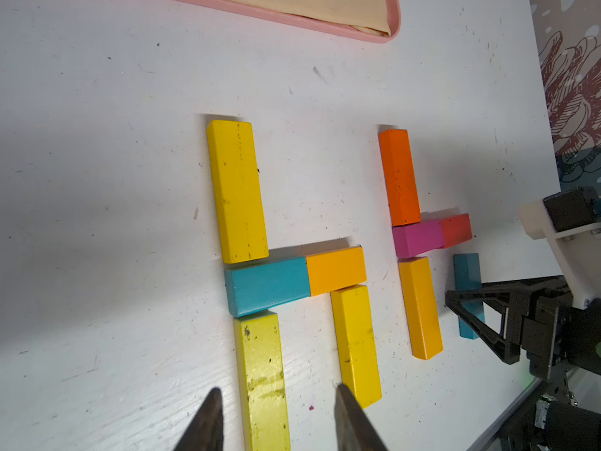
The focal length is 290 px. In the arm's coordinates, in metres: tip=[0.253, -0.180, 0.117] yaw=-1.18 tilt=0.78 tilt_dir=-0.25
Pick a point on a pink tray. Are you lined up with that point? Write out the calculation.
Pink tray: at (248, 9)
Where the gripper would land, going straight down: (193, 339)
Offset right in the image ≈ 0.029 m
Offset up in the image ≈ 0.223 m
Image right, in the arm's axes = (cos(yaw), sin(yaw)) = (cos(-1.18), sin(-1.18)) = (0.381, -0.925)
Image up, in the arm's axes = (-sin(yaw), cos(yaw)) = (0.925, 0.381)
Move = offset right × image right + offset up × image up = 0.029 × (0.381, -0.925) + 0.223 × (0.925, 0.381) = (0.217, 0.058) m
Target = tip + move = (0.253, -0.180) + (0.217, 0.058) = (0.470, -0.122) m
Distance to move = √(0.217² + 0.058²) = 0.225 m
Lined up (within 0.02 m)? 0.225 ≥ 0.02, so no
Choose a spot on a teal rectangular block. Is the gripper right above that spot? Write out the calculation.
Teal rectangular block: at (268, 285)
Where the gripper would land, going straight down: (193, 339)
Offset right in the image ≈ 0.046 m
Offset up in the image ≈ 0.032 m
Image right, in the arm's axes = (cos(yaw), sin(yaw)) = (cos(-1.18), sin(-1.18)) = (0.381, -0.925)
Image up, in the arm's axes = (-sin(yaw), cos(yaw)) = (0.925, 0.381)
Move = offset right × image right + offset up × image up = 0.046 × (0.381, -0.925) + 0.032 × (0.925, 0.381) = (0.047, -0.030) m
Target = tip + move = (0.253, -0.180) + (0.047, -0.030) = (0.300, -0.210) m
Distance to move = √(0.047² + (-0.030)²) = 0.056 m
Lined up (within 0.02 m)? 0.056 ≥ 0.02, so no
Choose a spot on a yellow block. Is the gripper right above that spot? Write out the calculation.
Yellow block: at (234, 168)
Where the gripper would land, going straight down: (193, 339)
Offset right in the image ≈ 0.020 m
Offset up in the image ≈ 0.105 m
Image right, in the arm's axes = (cos(yaw), sin(yaw)) = (cos(-1.18), sin(-1.18)) = (0.381, -0.925)
Image up, in the arm's axes = (-sin(yaw), cos(yaw)) = (0.925, 0.381)
Move = offset right × image right + offset up × image up = 0.020 × (0.381, -0.925) + 0.105 × (0.925, 0.381) = (0.105, 0.022) m
Target = tip + move = (0.253, -0.180) + (0.105, 0.022) = (0.358, -0.158) m
Distance to move = √(0.105² + 0.022²) = 0.107 m
Lined up (within 0.02 m)? 0.107 ≥ 0.02, so no
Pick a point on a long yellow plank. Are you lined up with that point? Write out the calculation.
Long yellow plank: at (350, 300)
Where the gripper would land, going straight down: (193, 339)
Offset right in the image ≈ 0.122 m
Offset up in the image ≈ 0.019 m
Image right, in the arm's axes = (cos(yaw), sin(yaw)) = (cos(-1.18), sin(-1.18)) = (0.381, -0.925)
Image up, in the arm's axes = (-sin(yaw), cos(yaw)) = (0.925, 0.381)
Move = offset right × image right + offset up × image up = 0.122 × (0.381, -0.925) + 0.019 × (0.925, 0.381) = (0.064, -0.106) m
Target = tip + move = (0.253, -0.180) + (0.064, -0.106) = (0.317, -0.286) m
Distance to move = √(0.064² + (-0.106)²) = 0.124 m
Lined up (within 0.02 m)? 0.124 ≥ 0.02, so no
